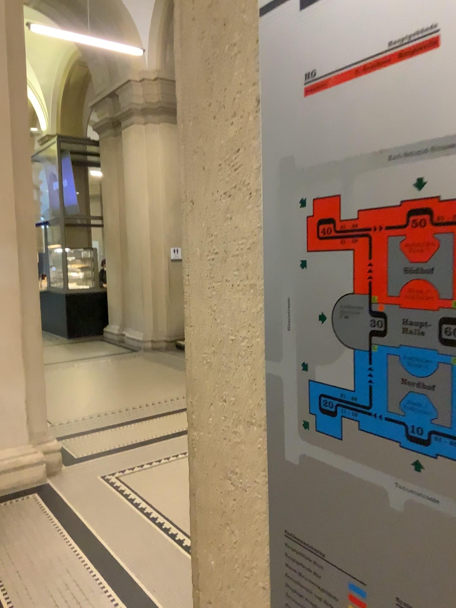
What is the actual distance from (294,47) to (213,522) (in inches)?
25.1

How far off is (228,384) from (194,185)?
284mm

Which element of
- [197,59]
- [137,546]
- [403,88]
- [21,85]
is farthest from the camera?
[21,85]

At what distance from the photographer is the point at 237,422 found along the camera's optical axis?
2.23 ft

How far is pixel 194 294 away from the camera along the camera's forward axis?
732 millimetres

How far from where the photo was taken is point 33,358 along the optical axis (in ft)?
12.4

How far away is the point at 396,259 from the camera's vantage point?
0.45m

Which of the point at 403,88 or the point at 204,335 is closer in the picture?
the point at 403,88

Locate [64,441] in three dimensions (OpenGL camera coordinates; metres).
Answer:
(-1.40, -1.24, -4.36)

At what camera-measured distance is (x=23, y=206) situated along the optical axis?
145 inches

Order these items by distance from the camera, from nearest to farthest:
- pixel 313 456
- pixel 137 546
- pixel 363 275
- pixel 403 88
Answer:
1. pixel 403 88
2. pixel 363 275
3. pixel 313 456
4. pixel 137 546

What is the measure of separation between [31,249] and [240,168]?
3.41 metres

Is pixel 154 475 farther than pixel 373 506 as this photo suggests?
Yes

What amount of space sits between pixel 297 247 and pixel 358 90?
17 centimetres

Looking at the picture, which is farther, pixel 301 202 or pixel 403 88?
pixel 301 202

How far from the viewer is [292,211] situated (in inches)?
21.7

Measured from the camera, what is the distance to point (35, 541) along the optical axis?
2.91m

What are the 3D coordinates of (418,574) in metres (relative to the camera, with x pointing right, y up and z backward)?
(0.17, -0.25, -0.45)

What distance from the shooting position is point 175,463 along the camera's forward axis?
3.91 metres

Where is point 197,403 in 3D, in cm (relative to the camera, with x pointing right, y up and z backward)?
(-4, -16, -75)

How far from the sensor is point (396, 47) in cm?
43

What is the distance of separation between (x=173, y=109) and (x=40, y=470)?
3.37 metres

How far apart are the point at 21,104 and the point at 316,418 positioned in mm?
3801
